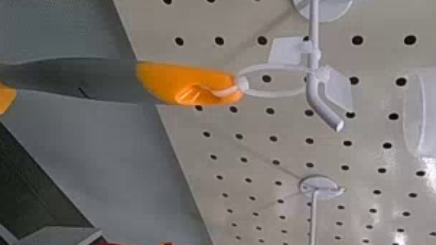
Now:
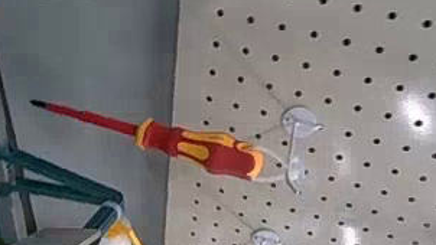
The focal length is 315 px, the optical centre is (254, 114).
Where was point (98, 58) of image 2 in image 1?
[108, 143]
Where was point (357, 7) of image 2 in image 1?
[353, 78]
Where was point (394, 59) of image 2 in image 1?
hidden
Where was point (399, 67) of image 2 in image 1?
hidden
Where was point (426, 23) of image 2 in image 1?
out of view
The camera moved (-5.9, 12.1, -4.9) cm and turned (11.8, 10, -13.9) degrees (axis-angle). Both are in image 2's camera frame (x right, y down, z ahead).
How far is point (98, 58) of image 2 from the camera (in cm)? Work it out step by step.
Match in image 1: (108, 143)
Lens distortion: small
With the camera's turn undone = (108, 143) rotated by (-11.8, -10, 13.9) degrees = (17, 168)
Shift in y = 168 − 58 = 110 px
Pixels from centre = 168 − 114 = 54 px
Depth = (focal length × move down − pixels from centre × move ahead) / shift = (315 × 12.1 − 54 × (-4.9)) / 110 = (3811.5 − (-264.6)) / 110 = 4076.1 / 110 = 37.1 cm
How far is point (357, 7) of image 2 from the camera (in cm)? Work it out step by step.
Match in image 1: (353, 78)
Lens distortion: small
With the camera's turn undone = (353, 78) rotated by (-11.8, -10, 13.9) degrees = (294, 160)
Shift in y = 160 − 7 = 153 px
Pixels from centre = 160 − 114 = 46 px
Depth = (focal length × move down − pixels from centre × move ahead) / shift = (315 × 12.1 − 46 × (-4.9)) / 153 = (3811.5 − (-225.4)) / 153 = 4036.9 / 153 = 26.4 cm
